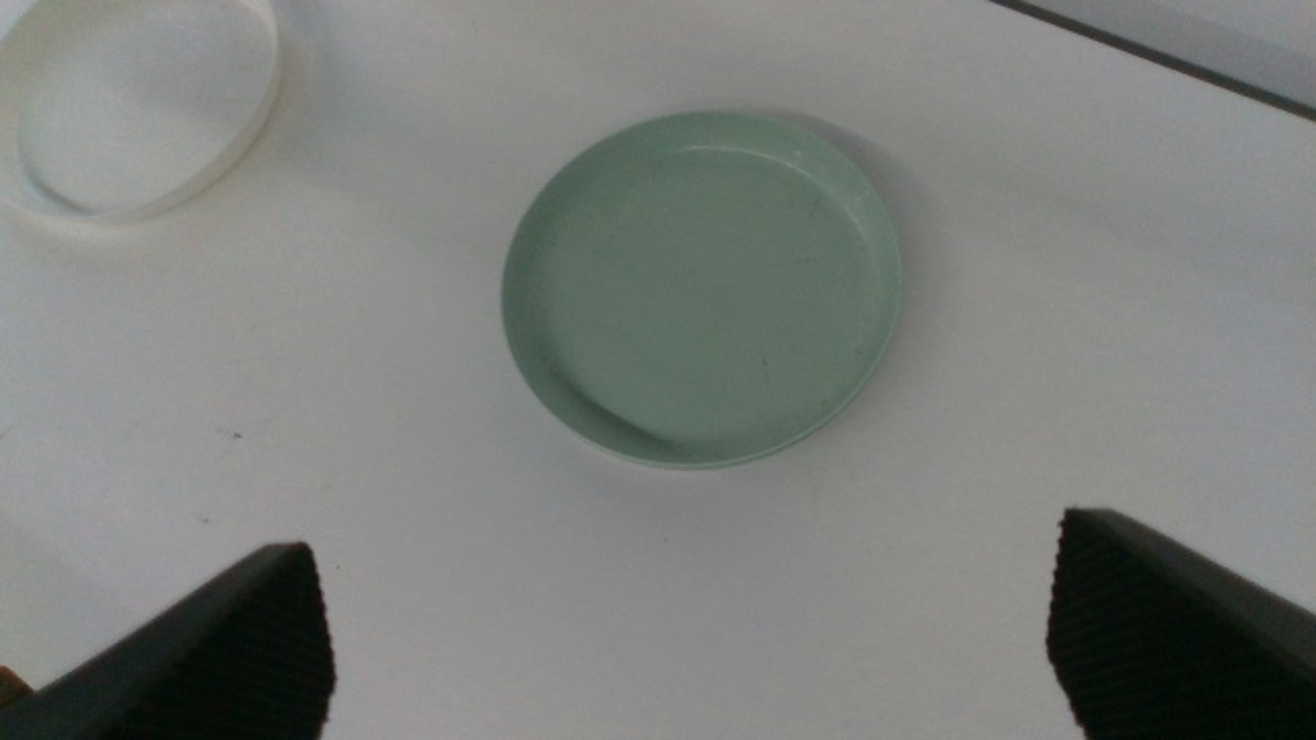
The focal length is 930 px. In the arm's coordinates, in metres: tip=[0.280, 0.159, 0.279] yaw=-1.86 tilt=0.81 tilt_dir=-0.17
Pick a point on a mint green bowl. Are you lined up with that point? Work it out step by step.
Mint green bowl: at (702, 278)
Where the gripper would land if lowered straight down: below the image
Offset right in the image ≈ -0.017 m
Offset up in the image ≈ 0.212 m
Image right, in the arm's axes = (cos(yaw), sin(yaw)) = (cos(-1.86), sin(-1.86)) = (-0.285, -0.958)
Image up, in the arm's axes = (-sin(yaw), cos(yaw)) = (0.958, -0.285)
Move = offset right × image right + offset up × image up = -0.017 × (-0.285, -0.958) + 0.212 × (0.958, -0.285) = (0.208, -0.044) m
Goal = tip + move = (0.280, 0.159) + (0.208, -0.044) = (0.488, 0.115) m
Length of the move = √(0.208² + (-0.044)²) = 0.213 m
Lined up (within 0.02 m)? 0.213 ≥ 0.02, so no
